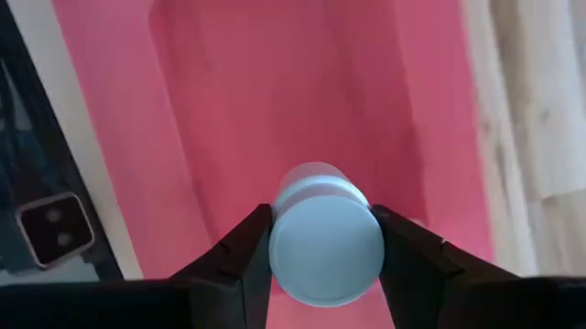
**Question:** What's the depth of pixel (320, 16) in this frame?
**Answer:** 19.6 cm.

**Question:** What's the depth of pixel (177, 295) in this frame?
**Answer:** 3.5 cm.

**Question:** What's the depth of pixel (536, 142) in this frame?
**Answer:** 19.7 cm.

